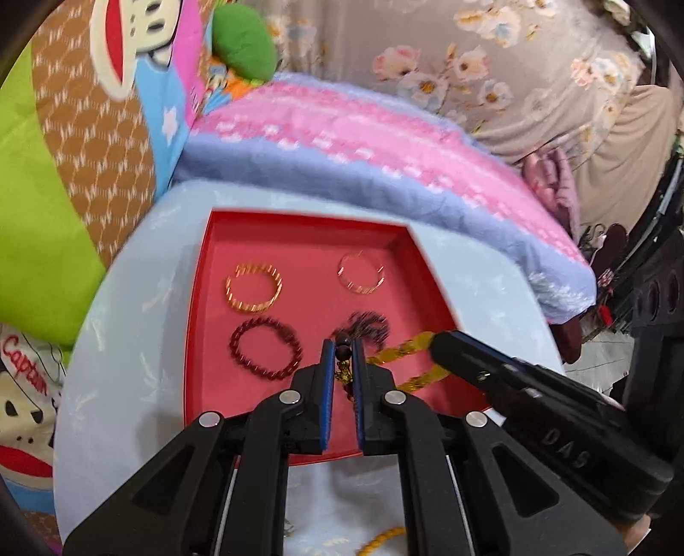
red tray in frame	1
3D dist point (381, 106) to point (204, 418) (centimetres)	108
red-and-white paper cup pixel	not found
